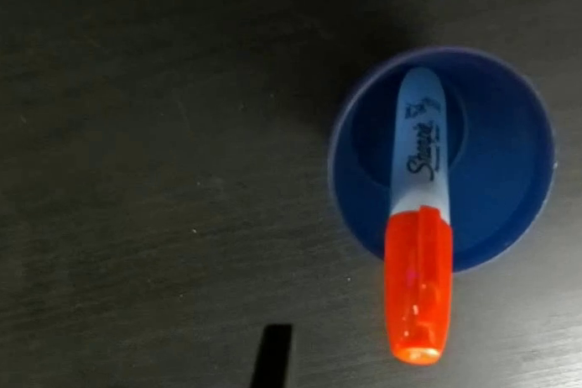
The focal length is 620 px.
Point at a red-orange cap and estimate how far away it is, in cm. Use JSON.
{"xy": [420, 233], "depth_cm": 19.5}
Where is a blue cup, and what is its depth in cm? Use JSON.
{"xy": [501, 154], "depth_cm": 23.9}
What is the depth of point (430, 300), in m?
0.184
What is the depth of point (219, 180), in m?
0.280
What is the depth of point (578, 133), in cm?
28.2
